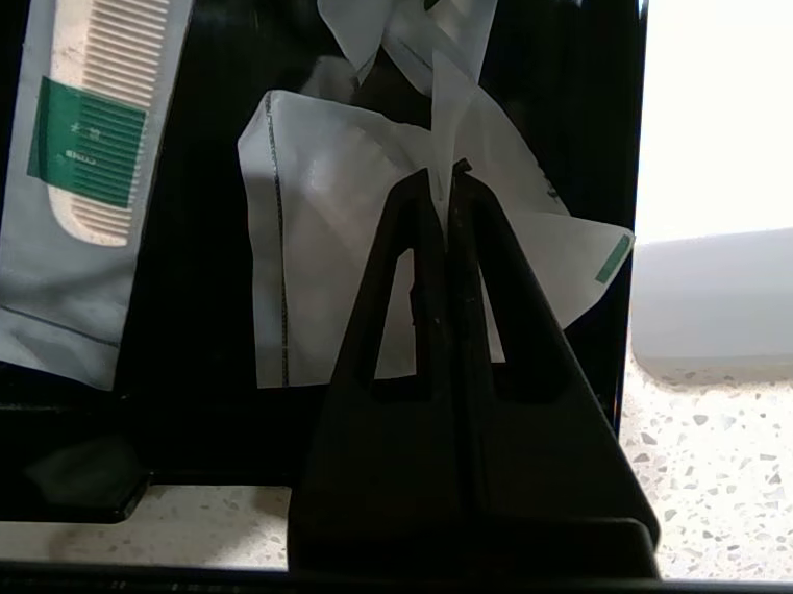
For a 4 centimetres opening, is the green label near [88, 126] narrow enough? yes
